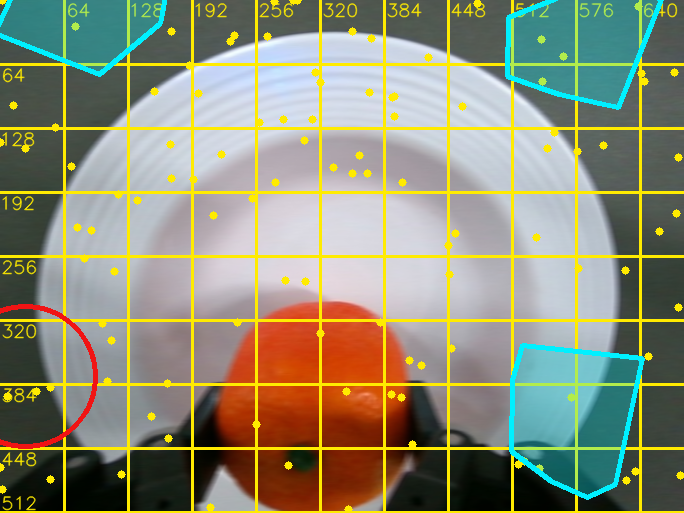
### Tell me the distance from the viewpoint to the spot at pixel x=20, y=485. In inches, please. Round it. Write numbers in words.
Four inches.

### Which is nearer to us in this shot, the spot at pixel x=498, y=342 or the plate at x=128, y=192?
The plate at x=128, y=192.

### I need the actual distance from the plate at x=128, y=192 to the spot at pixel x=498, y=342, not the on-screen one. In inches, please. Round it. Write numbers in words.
Six inches.

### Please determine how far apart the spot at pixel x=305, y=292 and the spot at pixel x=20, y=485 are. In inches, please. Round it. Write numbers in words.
Four inches.

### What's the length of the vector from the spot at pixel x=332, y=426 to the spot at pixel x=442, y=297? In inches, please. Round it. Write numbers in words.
Three inches.

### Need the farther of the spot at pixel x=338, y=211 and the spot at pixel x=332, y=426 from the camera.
The spot at pixel x=338, y=211.

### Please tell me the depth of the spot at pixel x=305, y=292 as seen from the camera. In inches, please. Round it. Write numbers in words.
Seven inches.

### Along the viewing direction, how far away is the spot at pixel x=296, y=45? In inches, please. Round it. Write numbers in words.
Five inches.

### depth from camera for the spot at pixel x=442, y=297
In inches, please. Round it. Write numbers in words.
Seven inches.

